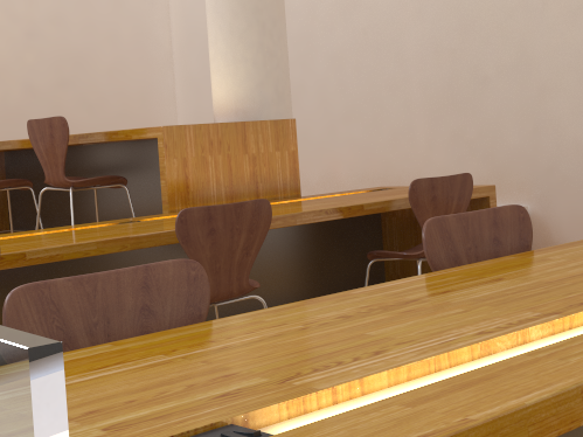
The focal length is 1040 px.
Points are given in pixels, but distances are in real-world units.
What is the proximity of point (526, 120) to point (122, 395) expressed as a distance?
203 inches

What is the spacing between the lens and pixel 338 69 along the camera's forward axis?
7334 millimetres

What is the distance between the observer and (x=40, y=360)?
0.79m

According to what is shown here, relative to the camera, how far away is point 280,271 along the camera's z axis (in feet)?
16.1

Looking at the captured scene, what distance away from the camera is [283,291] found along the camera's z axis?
4.92 meters

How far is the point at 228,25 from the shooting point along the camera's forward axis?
5.43 m

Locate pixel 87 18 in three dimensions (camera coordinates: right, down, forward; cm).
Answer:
(-164, -161, 837)

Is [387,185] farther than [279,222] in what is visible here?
Yes

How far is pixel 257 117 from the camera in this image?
17.9 ft

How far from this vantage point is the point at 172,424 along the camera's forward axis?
1139 millimetres

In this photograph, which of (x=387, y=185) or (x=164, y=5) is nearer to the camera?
(x=387, y=185)

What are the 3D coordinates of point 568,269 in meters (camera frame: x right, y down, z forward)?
(0.54, 0.10, 2.00)

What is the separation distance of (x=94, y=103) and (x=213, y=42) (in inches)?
124

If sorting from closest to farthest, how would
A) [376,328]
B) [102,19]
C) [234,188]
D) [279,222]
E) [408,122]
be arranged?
1. [376,328]
2. [279,222]
3. [234,188]
4. [408,122]
5. [102,19]

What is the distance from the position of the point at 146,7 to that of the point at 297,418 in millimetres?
7880

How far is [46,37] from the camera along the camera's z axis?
26.7 ft

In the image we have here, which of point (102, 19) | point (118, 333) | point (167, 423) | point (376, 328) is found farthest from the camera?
point (102, 19)

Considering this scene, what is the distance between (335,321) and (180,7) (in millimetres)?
7416

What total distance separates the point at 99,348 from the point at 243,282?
76.3 inches

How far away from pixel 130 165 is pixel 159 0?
307 centimetres

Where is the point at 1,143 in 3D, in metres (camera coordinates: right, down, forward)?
(-1.57, -0.42, 5.75)

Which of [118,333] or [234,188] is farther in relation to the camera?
[234,188]

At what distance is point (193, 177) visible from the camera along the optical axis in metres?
4.65
